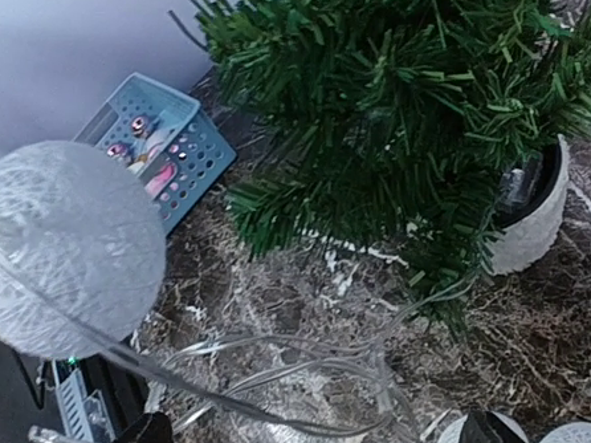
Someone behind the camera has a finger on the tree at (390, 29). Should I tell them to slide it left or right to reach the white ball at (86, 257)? left
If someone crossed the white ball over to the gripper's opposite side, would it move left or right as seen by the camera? right
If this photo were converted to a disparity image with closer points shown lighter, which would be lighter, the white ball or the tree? the white ball
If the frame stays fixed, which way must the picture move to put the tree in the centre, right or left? left
